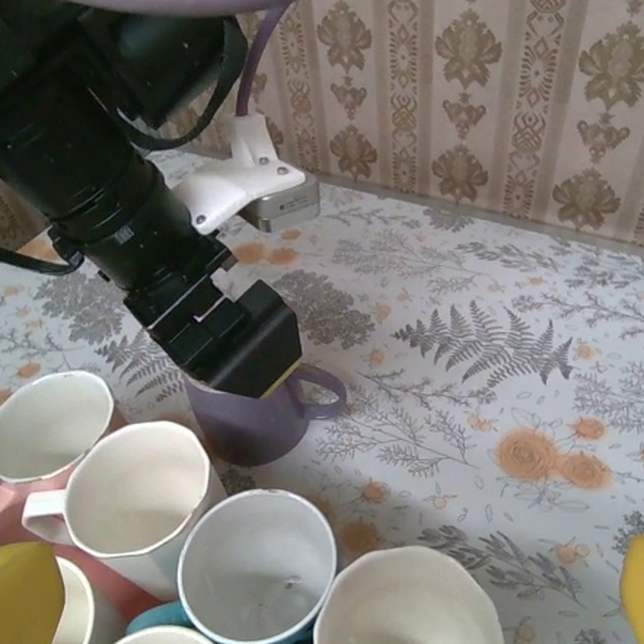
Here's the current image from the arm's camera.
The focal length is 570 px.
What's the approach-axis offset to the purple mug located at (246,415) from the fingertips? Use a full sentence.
The axial distance from the jaws to the purple mug located at (246,415) is 27.6 cm.
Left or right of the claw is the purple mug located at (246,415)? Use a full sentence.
In this image, the purple mug located at (246,415) sits on the gripper's left.
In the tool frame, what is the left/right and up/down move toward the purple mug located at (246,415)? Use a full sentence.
The sideways and vertical offset from the gripper's axis to the purple mug located at (246,415) is 6.1 cm left and 14.2 cm down.
